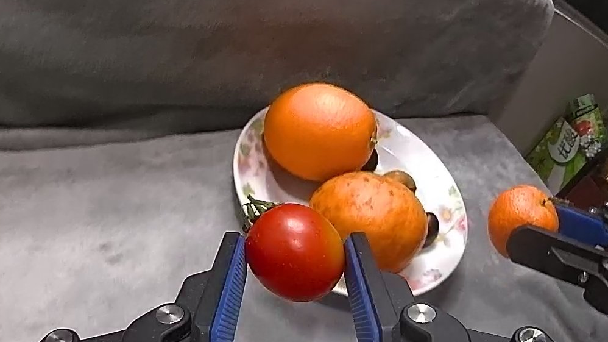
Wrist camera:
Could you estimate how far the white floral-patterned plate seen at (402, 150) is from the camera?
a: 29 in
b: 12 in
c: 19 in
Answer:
b
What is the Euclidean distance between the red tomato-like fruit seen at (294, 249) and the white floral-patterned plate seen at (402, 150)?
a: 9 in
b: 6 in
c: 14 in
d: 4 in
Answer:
a
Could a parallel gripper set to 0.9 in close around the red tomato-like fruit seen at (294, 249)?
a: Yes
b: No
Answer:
b
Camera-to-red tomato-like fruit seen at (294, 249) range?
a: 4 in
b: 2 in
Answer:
a
